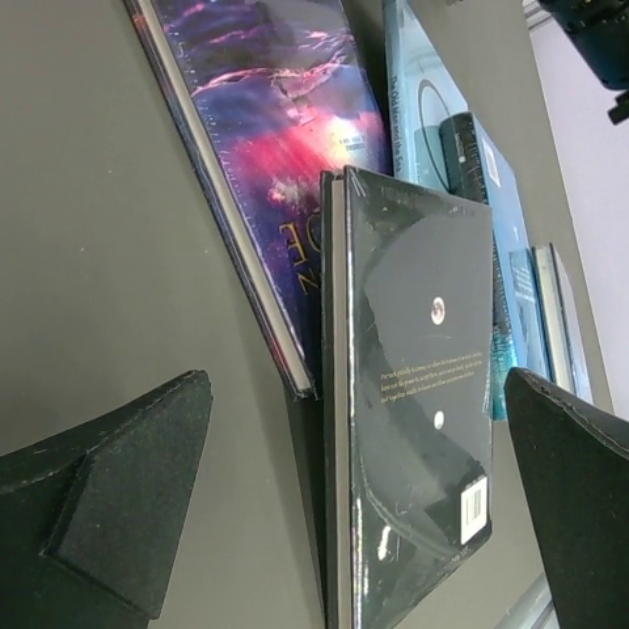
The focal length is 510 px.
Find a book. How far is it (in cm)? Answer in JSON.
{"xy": [262, 79], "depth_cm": 25.0}
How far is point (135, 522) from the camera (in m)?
0.101
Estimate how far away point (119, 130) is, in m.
0.204
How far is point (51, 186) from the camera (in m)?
0.179
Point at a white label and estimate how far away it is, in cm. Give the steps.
Pixel: (475, 497)
Edges: (473, 536), (474, 483)
Size in the image = sqrt((474 - 473)^2 + (536 - 483)^2) = 53 px
Real size: about 3.3 cm
Depth = focal length * real size / size in the image = 510 * 3.3 / 53 = 31.8 cm
